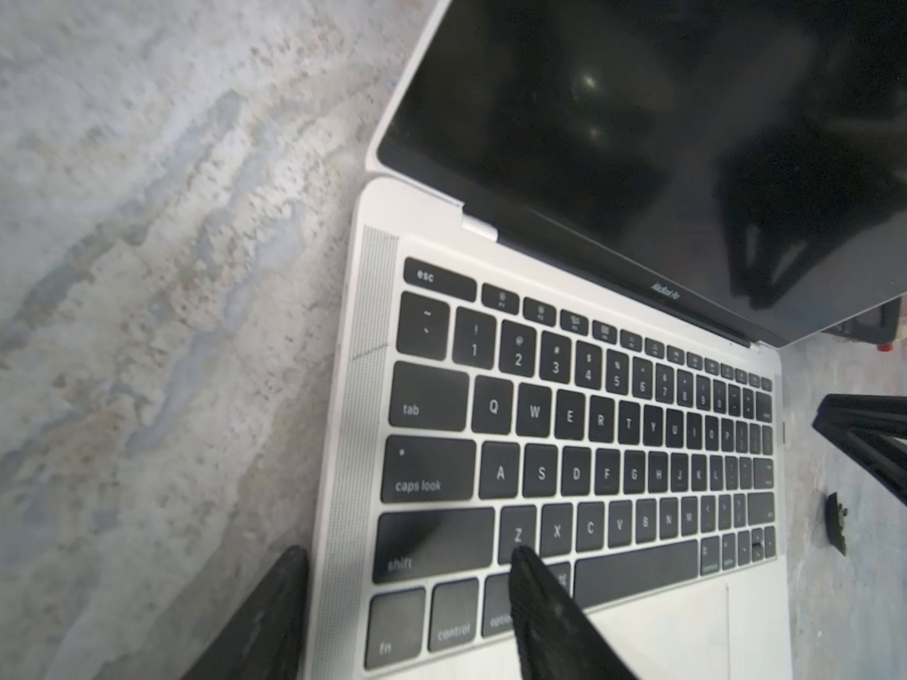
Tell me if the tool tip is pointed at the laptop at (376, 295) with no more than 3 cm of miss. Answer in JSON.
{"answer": false}
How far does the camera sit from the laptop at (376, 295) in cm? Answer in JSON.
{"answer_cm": 10.3}
